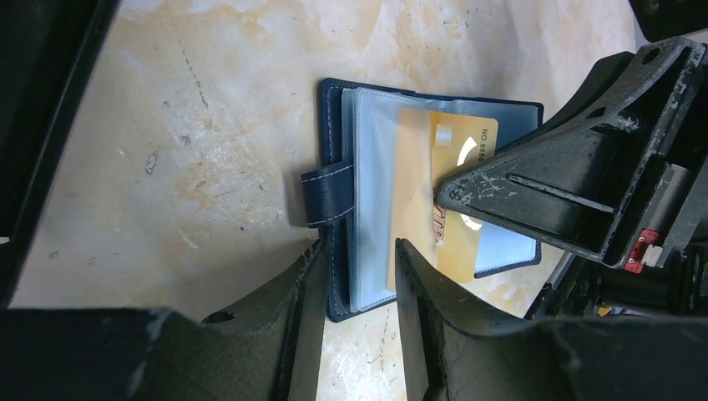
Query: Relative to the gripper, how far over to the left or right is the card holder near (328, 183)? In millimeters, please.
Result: Probably 12 millimeters left.
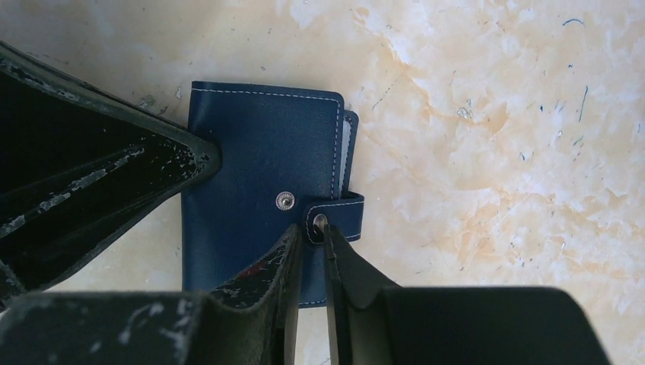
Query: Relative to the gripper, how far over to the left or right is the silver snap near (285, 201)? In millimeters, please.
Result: Probably 13 millimeters left.
